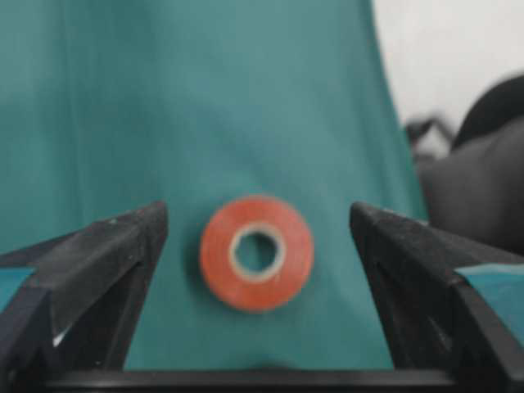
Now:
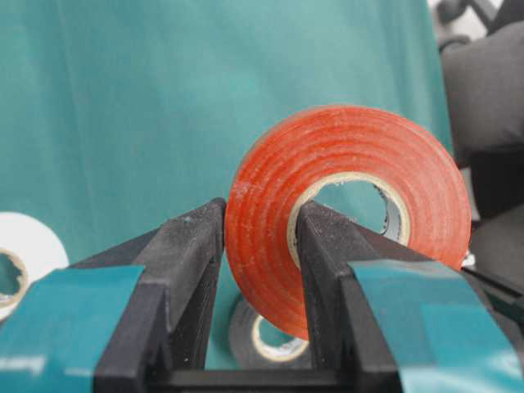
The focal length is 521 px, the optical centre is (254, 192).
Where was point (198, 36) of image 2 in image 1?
[197, 139]
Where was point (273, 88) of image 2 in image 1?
[265, 185]
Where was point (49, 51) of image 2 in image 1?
[58, 150]
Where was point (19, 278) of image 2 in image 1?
hidden
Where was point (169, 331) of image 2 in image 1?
on the gripper
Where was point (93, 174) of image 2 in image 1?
hidden
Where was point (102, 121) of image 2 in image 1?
[104, 215]
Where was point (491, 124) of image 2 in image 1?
[464, 228]
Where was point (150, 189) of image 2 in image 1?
hidden
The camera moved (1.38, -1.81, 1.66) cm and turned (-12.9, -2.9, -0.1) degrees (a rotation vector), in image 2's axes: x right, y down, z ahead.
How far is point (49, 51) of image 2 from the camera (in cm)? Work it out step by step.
Match in image 1: (58, 150)
Lens distortion: small
With the camera's turn undone = (58, 150) rotated by (12.9, 2.9, 0.1) degrees = (80, 29)
Disparity in x = 80 − 49 = 31 px
Pixels from centre = 80 − 254 = -174 px
Depth = (focal length × move right − pixels from centre × move ahead) ÷ disparity = (521 × 1.38 − (-174) × 1.66) ÷ 31 = (718.98 − (-288.84)) ÷ 31 = 1007.82 ÷ 31 = 32.5 cm
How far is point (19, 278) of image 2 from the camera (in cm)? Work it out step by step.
Match in image 1: hidden, so can't triangulate
Depth by eye ≈ 32.5 cm
